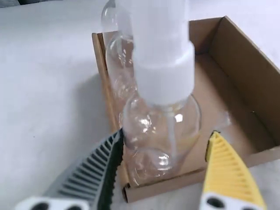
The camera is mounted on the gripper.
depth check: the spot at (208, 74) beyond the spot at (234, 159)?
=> Yes.
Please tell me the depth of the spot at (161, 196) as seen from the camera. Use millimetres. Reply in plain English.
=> In this image, the depth of the spot at (161, 196) is roughly 165 mm.
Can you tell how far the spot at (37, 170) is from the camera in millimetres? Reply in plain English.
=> The depth of the spot at (37, 170) is 182 mm.
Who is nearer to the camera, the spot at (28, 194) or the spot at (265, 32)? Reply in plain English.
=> Comparing how far the spot at (28, 194) and the spot at (265, 32) are from the camera, the nearer is the spot at (28, 194).
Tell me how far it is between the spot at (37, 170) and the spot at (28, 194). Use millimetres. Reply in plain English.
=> In the real scene, the spot at (37, 170) and the spot at (28, 194) are separated by 21 mm, point to point.
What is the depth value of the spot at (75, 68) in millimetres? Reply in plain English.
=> Judging by eye, the spot at (75, 68) is 274 mm from the camera.
